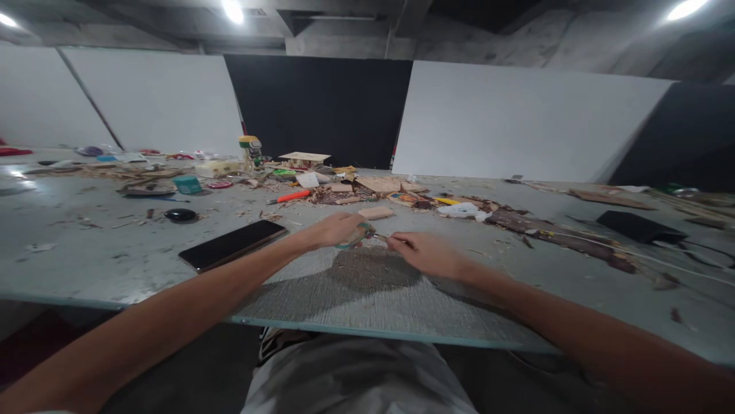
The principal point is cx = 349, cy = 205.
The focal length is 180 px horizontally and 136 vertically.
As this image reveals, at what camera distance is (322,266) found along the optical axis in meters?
0.30

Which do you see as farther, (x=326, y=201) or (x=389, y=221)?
(x=326, y=201)

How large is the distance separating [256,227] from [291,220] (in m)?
0.08

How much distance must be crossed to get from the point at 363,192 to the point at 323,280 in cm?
43.0

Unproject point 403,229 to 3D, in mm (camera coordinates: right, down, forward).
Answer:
(126, 74, 428)

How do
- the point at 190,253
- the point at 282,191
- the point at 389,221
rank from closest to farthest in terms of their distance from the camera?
the point at 190,253, the point at 389,221, the point at 282,191

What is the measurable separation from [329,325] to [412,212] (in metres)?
0.40

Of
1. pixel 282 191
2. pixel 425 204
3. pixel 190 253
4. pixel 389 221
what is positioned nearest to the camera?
pixel 190 253

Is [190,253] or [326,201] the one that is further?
[326,201]

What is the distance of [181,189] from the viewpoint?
0.55m

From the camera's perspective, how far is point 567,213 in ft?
1.89

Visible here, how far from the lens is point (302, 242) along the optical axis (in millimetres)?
234

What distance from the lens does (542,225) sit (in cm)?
47.7

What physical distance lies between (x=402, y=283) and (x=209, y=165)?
0.84 meters

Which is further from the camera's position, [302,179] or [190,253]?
[302,179]

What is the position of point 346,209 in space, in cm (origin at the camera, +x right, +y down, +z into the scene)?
(-1.0, 1.4, 51.6)

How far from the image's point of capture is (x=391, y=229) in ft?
1.37

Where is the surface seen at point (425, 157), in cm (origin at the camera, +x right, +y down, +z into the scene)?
(67.7, -57.2, 164.0)

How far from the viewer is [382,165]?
1.56m

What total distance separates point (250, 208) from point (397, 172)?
1.35m

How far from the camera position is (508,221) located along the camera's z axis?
476mm

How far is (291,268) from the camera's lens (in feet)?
0.96

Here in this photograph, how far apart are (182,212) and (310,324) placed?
44.3 cm
